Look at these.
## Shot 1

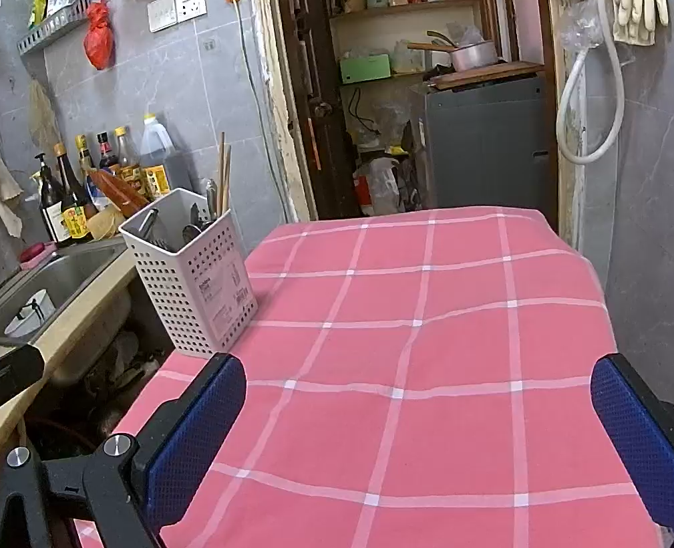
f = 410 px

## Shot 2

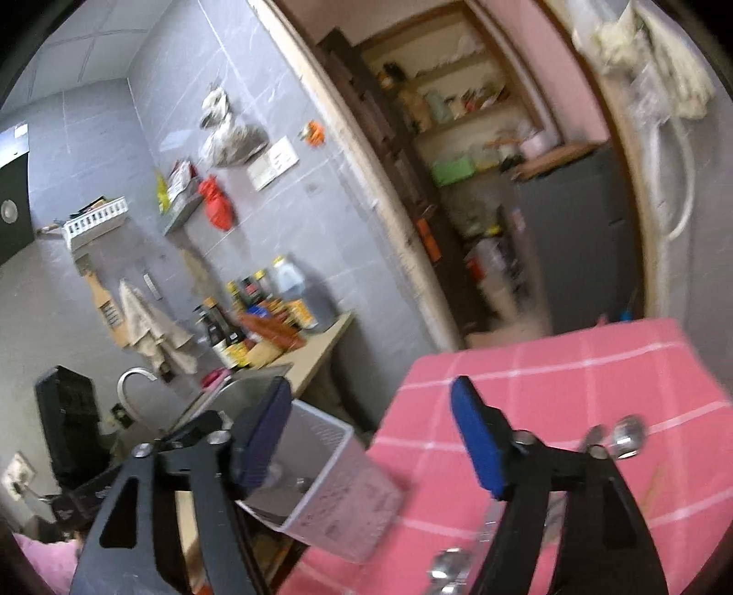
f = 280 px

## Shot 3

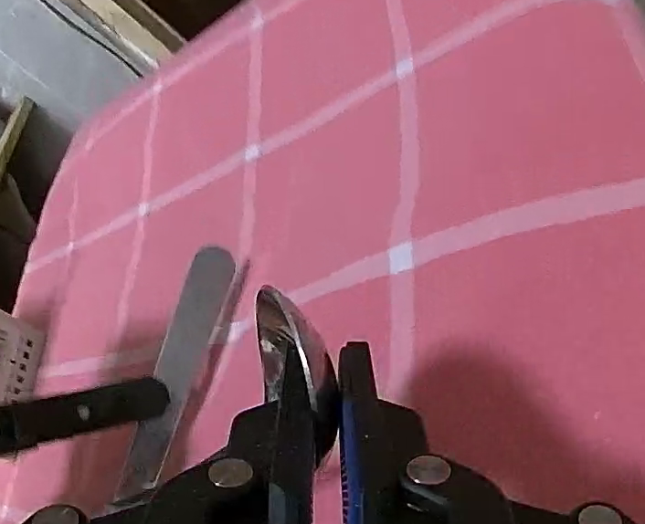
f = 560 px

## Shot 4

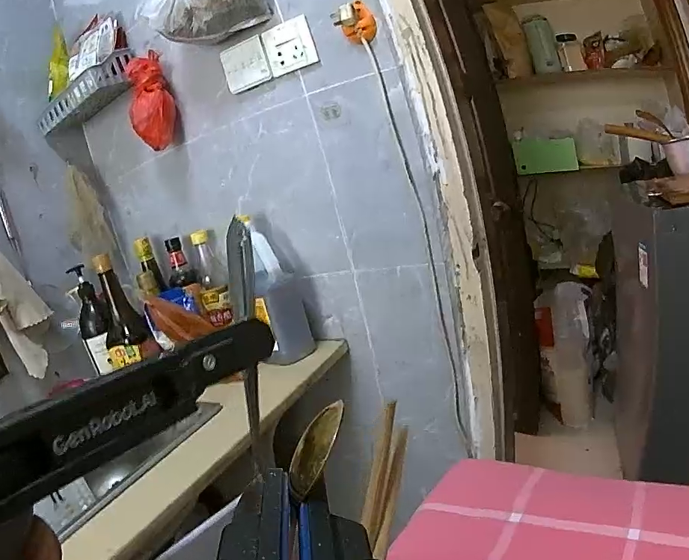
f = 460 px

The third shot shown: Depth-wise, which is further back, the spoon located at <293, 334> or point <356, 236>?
point <356, 236>
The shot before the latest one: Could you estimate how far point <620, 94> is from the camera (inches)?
approx. 6.1 in
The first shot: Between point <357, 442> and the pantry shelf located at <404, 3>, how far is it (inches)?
approx. 83.6 in
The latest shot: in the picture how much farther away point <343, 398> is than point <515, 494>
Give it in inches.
approx. 19.3 in
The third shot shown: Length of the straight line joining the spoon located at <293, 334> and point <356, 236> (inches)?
approx. 3.8 in
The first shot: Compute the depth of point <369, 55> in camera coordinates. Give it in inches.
approx. 72.4 in
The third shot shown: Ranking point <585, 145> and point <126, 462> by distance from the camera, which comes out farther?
point <126, 462>
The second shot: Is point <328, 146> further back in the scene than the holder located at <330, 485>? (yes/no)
yes
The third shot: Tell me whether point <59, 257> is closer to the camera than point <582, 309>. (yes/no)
no
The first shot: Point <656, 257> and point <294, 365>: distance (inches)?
approx. 31.6 in
